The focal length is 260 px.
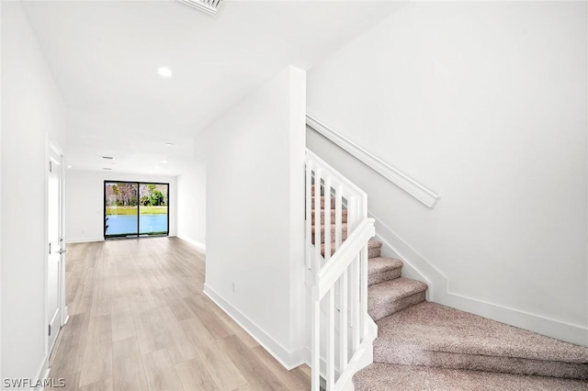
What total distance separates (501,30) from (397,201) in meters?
1.66

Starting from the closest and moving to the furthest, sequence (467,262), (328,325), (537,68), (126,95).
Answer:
(328,325), (537,68), (467,262), (126,95)

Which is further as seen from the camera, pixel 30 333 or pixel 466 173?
pixel 466 173

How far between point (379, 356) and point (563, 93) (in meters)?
2.27

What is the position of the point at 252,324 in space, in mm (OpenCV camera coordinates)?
(-444, 1371, 2793)

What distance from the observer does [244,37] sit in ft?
6.38

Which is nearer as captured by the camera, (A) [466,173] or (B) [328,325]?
(B) [328,325]

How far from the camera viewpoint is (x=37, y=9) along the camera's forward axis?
162cm

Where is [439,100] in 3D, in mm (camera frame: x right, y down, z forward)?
(1390, -907, 2510)

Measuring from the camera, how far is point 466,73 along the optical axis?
2324 millimetres

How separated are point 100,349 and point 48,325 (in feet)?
1.71

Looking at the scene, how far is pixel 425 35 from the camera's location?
8.52 feet

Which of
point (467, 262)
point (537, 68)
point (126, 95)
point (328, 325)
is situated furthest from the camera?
point (126, 95)

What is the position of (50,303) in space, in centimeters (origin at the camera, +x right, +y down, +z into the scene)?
(-229, 101, 247)

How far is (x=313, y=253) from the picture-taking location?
7.79ft

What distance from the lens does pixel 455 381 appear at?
5.56 feet

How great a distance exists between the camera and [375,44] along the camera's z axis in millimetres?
3092

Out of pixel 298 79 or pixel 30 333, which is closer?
pixel 30 333

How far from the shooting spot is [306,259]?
2373 mm

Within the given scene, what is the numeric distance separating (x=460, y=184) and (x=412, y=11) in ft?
6.12

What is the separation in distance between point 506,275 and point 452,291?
1.49 feet

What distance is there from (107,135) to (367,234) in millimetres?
4768

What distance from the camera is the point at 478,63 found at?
7.39ft
